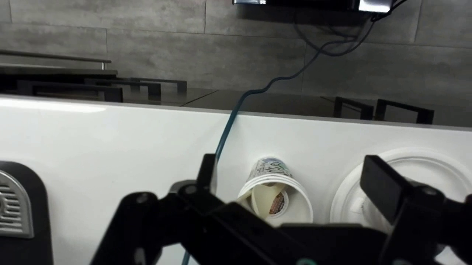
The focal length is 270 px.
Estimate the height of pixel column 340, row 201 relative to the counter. Its height is 0.6 inches.
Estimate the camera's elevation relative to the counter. It's 16.2 inches up.
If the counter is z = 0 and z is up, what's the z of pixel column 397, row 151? Its height is 0.6 inches.
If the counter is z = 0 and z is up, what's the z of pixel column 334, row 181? It's 0.0 inches up.
